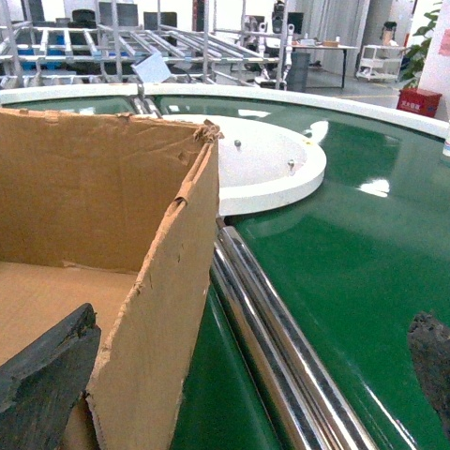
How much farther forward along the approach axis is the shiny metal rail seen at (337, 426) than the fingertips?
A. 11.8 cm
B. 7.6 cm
A. 11.8 cm

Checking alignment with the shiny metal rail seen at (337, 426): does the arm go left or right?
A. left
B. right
B. right

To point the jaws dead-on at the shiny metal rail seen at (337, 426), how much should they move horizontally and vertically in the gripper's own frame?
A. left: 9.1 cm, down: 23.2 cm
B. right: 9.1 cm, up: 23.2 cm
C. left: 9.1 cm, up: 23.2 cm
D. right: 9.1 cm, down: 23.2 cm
D. right: 9.1 cm, down: 23.2 cm

